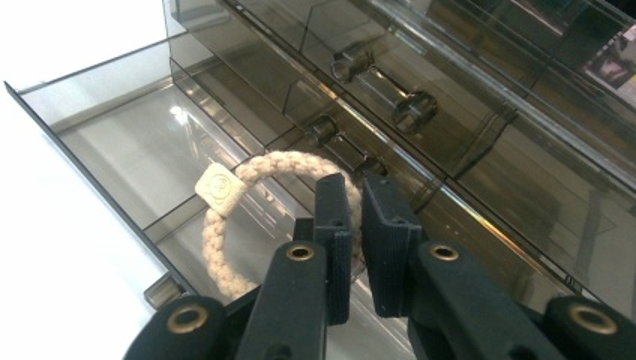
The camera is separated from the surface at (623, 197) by 8 cm.
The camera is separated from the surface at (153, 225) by 14 cm.
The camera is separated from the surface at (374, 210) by 8 cm.
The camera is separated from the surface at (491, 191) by 10 cm.
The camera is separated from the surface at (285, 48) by 12 cm.
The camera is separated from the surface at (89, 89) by 17 cm.
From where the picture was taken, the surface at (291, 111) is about 14 cm away.
